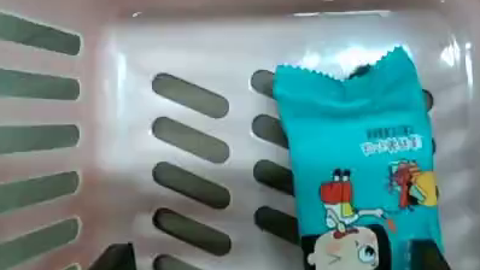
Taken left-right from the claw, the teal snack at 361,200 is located 2.7 cm to the right.
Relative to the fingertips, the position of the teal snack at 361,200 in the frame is higher.
